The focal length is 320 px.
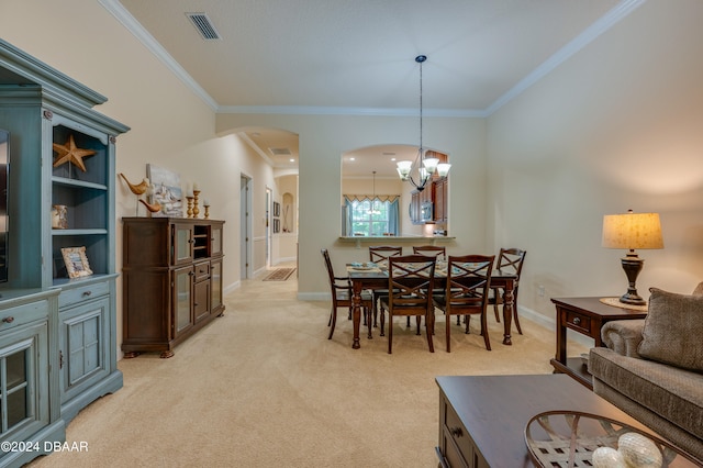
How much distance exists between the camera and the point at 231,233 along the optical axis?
558 cm

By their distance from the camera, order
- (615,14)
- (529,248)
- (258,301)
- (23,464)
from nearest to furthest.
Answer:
(23,464), (615,14), (529,248), (258,301)

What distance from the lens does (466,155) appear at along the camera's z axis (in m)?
5.01

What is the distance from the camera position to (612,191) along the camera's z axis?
110 inches

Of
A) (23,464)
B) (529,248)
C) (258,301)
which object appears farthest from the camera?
(258,301)

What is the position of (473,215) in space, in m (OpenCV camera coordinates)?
(1.93, -0.29, 5.04)

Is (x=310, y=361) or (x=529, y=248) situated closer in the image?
(x=310, y=361)

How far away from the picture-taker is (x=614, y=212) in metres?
2.79

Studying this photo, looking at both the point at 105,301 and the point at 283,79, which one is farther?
the point at 283,79

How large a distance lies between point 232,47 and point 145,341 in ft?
9.61

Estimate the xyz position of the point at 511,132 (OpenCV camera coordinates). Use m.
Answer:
(2.16, -1.37, 4.31)

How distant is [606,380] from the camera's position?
171 cm

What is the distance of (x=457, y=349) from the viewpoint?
3.02 m

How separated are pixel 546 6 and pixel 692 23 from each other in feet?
3.13

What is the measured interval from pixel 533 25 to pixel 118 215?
4028 millimetres

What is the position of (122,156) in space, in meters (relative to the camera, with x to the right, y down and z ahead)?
(-1.98, -0.67, 2.77)

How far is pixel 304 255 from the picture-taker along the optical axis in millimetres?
4883

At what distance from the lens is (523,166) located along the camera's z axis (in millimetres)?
4035

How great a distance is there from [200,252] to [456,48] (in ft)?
11.4

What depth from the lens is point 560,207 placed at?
11.1 feet

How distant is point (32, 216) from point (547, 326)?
447 cm

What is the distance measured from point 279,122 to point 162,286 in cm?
302

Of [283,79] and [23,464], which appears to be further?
[283,79]
